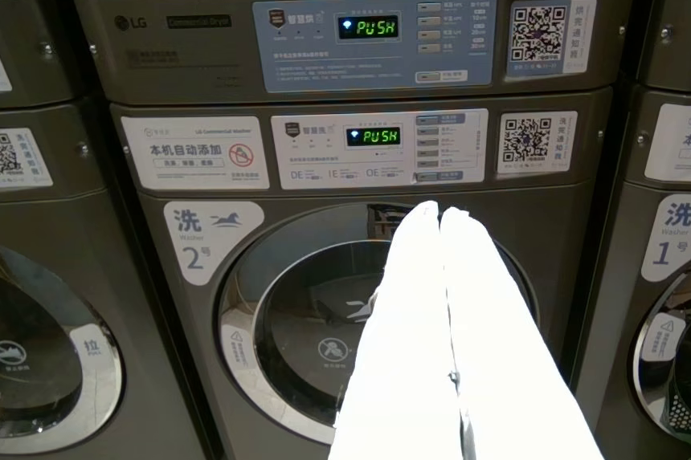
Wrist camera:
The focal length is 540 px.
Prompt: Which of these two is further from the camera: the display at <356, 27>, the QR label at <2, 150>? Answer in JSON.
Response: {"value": "QR label"}

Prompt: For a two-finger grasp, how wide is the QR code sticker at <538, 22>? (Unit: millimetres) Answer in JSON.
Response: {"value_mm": 63}

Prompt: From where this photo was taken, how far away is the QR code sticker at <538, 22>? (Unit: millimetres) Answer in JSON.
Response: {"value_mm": 629}

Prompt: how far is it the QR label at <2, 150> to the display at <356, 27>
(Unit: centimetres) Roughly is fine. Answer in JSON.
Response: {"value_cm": 52}

